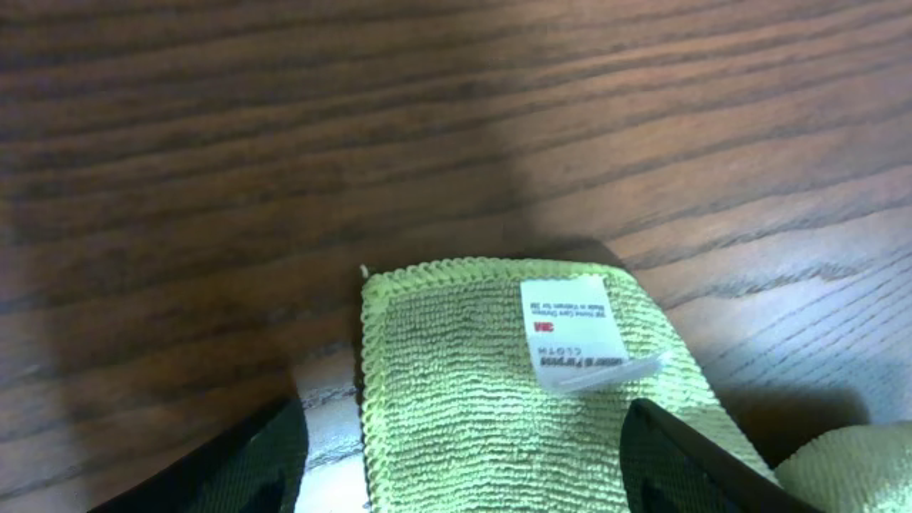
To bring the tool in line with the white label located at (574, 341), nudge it right.
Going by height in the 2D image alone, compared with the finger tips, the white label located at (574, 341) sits higher.
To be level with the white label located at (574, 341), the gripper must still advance 1.7 cm.
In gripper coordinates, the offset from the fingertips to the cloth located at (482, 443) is 0.6 cm to the right, 1.0 cm down and 0.3 cm forward.
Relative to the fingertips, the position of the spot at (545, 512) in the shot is lower.
